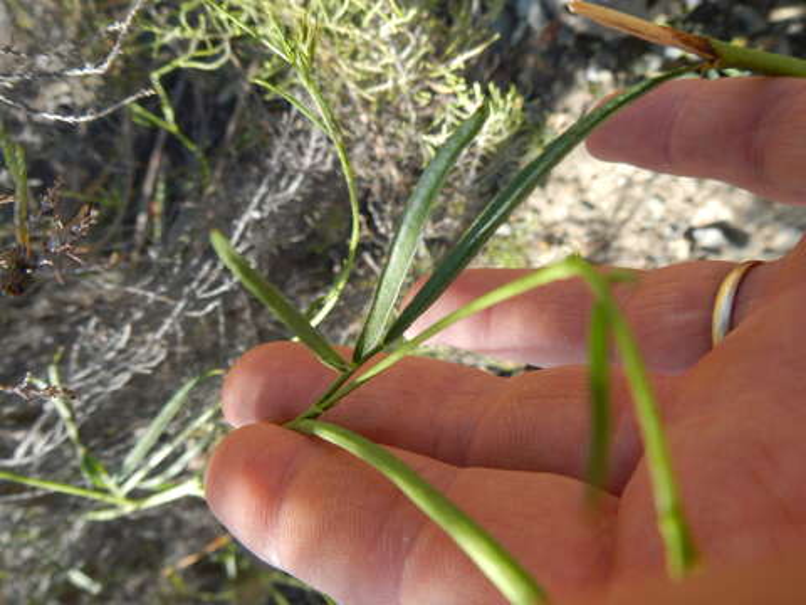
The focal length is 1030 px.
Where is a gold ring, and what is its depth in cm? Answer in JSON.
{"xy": [727, 299], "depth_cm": 20.5}
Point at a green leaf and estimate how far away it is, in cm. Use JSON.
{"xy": [512, 202], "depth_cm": 15.9}
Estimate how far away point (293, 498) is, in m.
0.191
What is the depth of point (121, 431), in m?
0.269
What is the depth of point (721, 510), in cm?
15.7
